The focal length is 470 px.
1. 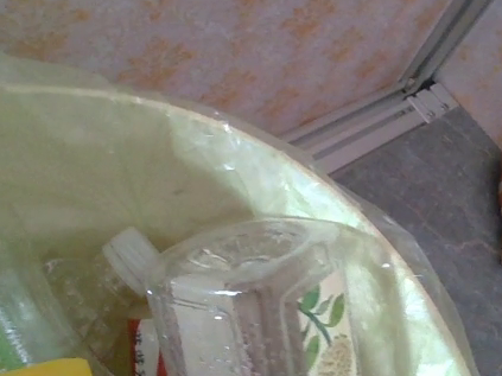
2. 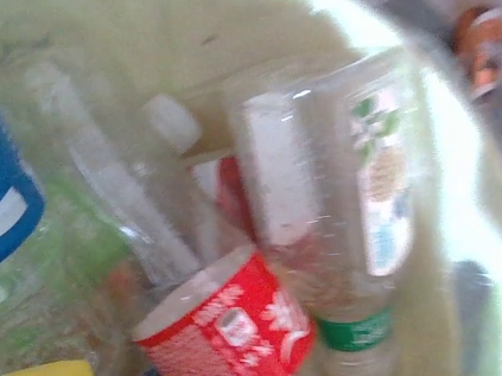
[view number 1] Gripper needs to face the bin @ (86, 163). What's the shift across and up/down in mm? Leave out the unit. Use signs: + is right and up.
[-95, 4]
